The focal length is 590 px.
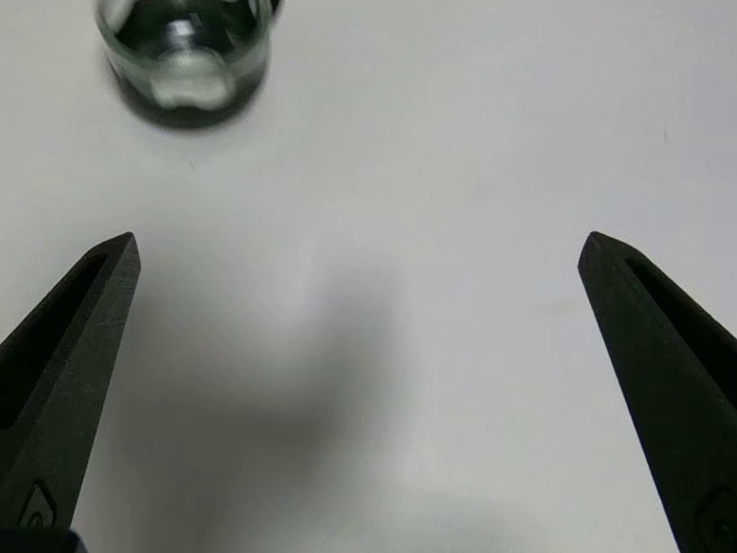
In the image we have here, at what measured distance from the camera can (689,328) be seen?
0.338ft

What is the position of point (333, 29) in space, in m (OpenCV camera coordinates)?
(-0.020, -0.135, 0.320)

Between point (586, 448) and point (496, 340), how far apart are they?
2.15 inches

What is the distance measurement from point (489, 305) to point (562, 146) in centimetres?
10.9

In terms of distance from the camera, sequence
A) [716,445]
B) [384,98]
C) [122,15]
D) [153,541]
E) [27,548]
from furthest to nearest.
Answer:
[384,98] > [122,15] > [153,541] > [716,445] > [27,548]

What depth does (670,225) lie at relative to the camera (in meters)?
0.311

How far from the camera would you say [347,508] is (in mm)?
212

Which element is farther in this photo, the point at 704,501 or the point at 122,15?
the point at 122,15

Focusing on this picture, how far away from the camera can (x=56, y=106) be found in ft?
0.845

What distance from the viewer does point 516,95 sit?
32.9 cm

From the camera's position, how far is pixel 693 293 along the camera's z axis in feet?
0.964

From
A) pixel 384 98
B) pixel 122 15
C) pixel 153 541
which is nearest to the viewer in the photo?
pixel 153 541

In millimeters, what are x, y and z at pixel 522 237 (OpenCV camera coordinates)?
(71, -18, 286)

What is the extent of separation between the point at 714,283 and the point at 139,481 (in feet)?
0.903

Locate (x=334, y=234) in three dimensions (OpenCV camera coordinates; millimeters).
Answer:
(-16, -19, 262)

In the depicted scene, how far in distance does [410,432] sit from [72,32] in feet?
0.821

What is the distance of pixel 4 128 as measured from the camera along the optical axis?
246 mm

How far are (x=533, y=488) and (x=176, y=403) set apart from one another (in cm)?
14.0

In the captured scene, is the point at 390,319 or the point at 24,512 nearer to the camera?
the point at 24,512

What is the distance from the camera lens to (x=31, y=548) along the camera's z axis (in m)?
0.058

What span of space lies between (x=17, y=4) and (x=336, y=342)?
9.30 inches

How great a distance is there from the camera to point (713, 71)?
374 mm

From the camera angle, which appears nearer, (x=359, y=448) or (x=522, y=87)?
(x=359, y=448)
